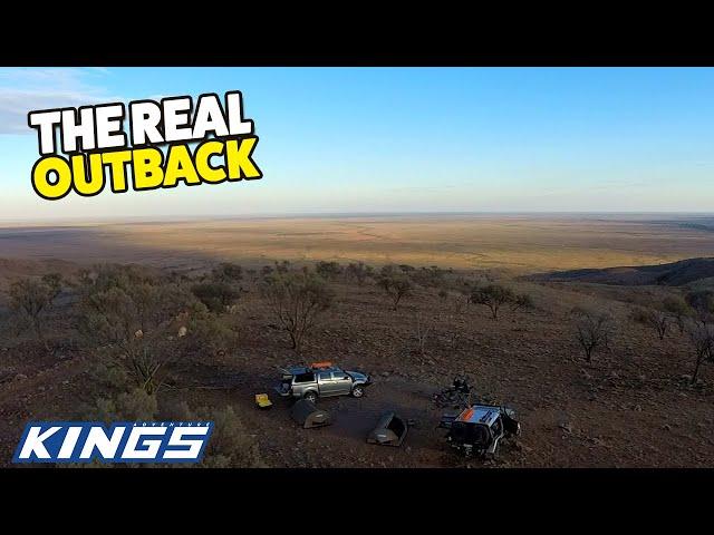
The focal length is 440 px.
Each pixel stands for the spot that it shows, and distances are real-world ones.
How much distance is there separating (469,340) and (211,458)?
14.8 m

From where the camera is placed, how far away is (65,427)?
761 cm

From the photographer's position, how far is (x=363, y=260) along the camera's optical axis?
256 ft

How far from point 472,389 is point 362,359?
4.88m

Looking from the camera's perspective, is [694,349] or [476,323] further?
[476,323]

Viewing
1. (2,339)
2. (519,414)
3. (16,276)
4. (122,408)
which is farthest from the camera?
(16,276)

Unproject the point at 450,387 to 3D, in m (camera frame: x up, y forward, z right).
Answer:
(-4.08, 14.93, 3.17)

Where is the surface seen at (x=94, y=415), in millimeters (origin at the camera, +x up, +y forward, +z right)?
(-2889, 8578, -5135)

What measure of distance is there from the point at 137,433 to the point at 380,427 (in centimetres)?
604

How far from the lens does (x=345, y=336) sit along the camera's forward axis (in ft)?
68.8

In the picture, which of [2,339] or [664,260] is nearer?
[2,339]

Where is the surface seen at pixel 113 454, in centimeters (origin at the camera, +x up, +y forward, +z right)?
(-306, 719, -399)

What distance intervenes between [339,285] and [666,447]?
28.5 metres

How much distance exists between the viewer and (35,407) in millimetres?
13703

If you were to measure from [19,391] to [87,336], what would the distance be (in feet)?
9.27

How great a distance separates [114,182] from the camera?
26.4 ft

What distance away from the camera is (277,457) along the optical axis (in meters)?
10.8

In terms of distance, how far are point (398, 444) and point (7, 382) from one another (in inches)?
580

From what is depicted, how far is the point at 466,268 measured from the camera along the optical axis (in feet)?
220

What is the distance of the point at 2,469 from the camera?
14.7 ft

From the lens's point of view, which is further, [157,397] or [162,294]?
[162,294]

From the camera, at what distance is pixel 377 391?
14.9 metres

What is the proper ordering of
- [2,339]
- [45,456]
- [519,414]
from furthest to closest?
[2,339], [519,414], [45,456]
